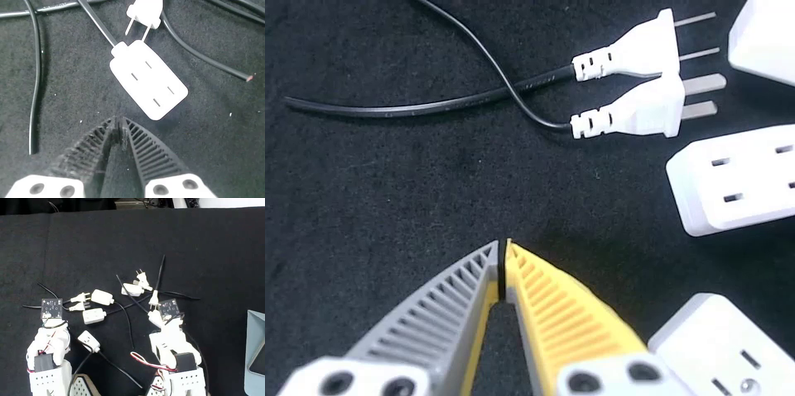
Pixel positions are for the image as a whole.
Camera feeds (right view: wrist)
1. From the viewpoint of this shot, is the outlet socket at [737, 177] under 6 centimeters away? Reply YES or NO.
NO
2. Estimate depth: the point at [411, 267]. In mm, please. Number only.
148
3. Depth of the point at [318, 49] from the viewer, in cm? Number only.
16.9
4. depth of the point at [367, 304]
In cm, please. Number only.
14.7
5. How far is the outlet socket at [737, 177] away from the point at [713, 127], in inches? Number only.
1.4
